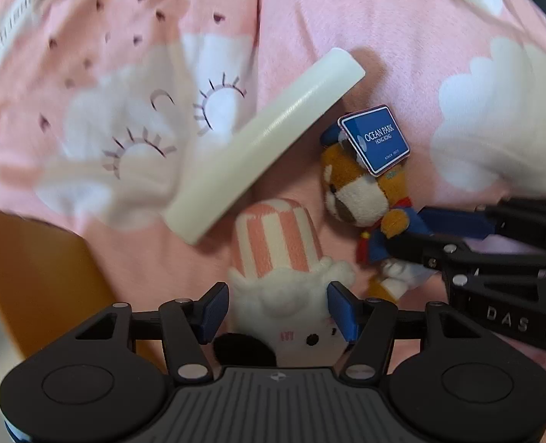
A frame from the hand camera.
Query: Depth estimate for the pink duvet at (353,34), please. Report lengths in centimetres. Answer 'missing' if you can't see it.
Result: 16.7
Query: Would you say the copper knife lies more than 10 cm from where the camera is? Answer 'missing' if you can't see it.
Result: missing
